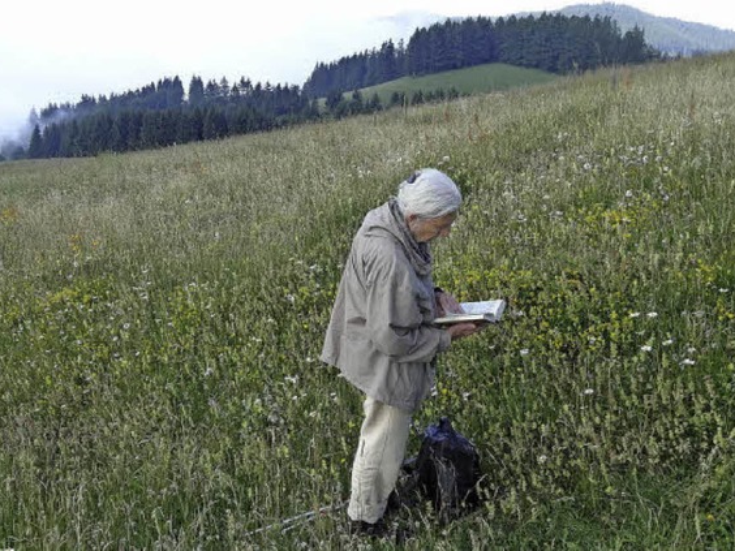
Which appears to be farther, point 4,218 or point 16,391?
point 4,218

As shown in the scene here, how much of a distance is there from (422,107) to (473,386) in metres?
12.3

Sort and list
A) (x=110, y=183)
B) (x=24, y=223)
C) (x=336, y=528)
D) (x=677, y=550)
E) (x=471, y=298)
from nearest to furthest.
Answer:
1. (x=677, y=550)
2. (x=336, y=528)
3. (x=471, y=298)
4. (x=24, y=223)
5. (x=110, y=183)

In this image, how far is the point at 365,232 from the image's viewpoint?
10.6 feet

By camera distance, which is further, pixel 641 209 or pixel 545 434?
pixel 641 209

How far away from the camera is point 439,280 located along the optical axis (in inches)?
234

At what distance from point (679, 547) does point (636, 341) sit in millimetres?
1772

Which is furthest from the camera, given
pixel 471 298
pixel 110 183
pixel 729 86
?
pixel 110 183

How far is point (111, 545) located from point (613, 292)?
3.95 metres

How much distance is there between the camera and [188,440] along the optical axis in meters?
4.64

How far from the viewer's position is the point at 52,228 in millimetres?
10625

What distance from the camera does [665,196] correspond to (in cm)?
613

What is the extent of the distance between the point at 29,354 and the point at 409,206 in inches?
207

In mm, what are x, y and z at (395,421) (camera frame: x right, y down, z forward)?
(152, 792, 3369)

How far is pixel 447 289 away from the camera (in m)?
5.85

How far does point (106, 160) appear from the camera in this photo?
61.8 feet

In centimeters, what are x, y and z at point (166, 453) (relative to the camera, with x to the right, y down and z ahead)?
(-142, 126, 438)

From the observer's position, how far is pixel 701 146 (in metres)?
7.00

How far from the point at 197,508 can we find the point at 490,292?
117 inches

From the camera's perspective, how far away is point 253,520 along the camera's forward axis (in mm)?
3692

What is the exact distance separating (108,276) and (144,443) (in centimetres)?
387

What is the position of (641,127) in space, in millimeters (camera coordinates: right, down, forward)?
(3588, -1943, 8117)

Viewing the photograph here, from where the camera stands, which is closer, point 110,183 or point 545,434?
point 545,434
